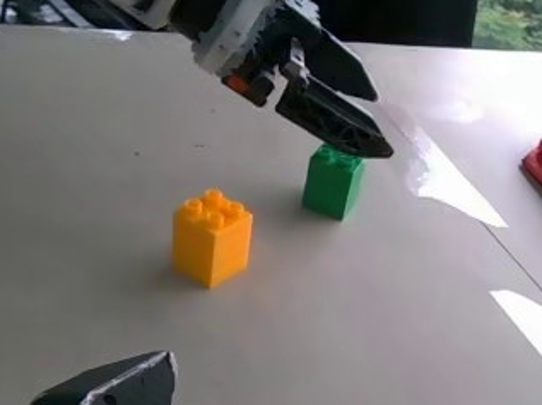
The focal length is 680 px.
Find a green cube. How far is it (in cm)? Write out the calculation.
Pixel: (334, 180)
Opposite edges: (307, 176), (359, 189)
Size in pixels = sqrt((359 - 307)^2 + (189 - 176)^2) = 54 px
True size: about 3.4 cm
Depth = focal length * true size / size in pixels = 680 * 3.4 / 54 = 42.8 cm
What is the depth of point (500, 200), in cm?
52.0
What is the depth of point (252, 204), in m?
0.45
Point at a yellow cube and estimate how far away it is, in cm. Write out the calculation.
Pixel: (212, 226)
Opposite edges: (212, 190), (212, 286)
Size in pixels = 286 - 190 = 96 px
True size: about 5.2 cm
Depth = focal length * true size / size in pixels = 680 * 5.2 / 96 = 36.8 cm
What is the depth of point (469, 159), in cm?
56.4
